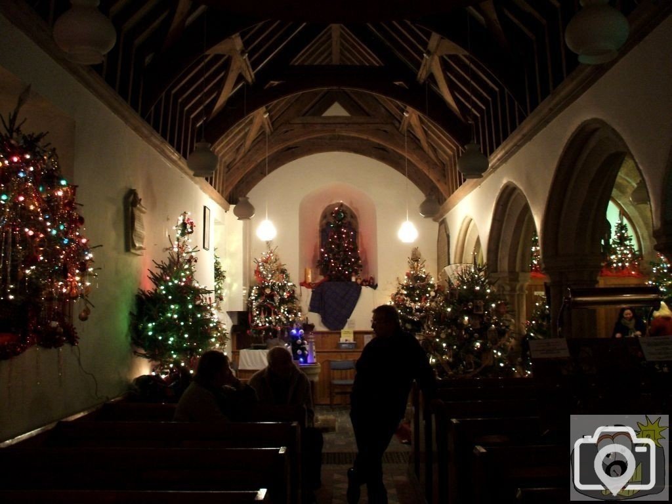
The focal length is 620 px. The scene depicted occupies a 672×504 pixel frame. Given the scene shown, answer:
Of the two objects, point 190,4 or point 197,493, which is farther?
point 190,4

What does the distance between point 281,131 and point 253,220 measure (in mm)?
2024

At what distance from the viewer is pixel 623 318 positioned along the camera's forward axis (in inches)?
356

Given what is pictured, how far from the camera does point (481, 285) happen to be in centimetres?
735

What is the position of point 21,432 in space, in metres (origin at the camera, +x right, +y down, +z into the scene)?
(-2.12, 1.22, 4.20)

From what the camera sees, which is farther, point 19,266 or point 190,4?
point 190,4

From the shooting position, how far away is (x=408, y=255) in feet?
43.0

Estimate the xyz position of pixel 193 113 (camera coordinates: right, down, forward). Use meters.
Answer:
(-2.07, -2.00, 9.03)

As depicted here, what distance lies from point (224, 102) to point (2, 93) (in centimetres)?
504

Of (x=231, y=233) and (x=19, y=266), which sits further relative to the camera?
(x=231, y=233)

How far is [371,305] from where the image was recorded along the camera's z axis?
507 inches

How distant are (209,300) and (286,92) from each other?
3.27 m

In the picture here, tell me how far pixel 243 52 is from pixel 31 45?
433 cm

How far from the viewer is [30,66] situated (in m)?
4.30

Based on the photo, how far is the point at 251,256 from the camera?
12969 millimetres

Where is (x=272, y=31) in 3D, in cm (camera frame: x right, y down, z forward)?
(-90, -310, 877)

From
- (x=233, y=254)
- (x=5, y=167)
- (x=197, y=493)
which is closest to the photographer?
(x=197, y=493)

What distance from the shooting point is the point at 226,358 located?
404 centimetres

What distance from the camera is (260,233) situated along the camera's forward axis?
10.7m

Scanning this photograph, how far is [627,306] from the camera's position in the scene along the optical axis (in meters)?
3.98

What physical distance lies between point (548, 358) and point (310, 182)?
10496 mm

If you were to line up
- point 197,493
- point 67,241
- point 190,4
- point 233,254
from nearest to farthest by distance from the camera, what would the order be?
point 197,493 < point 67,241 < point 190,4 < point 233,254

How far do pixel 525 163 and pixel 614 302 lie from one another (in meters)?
3.78
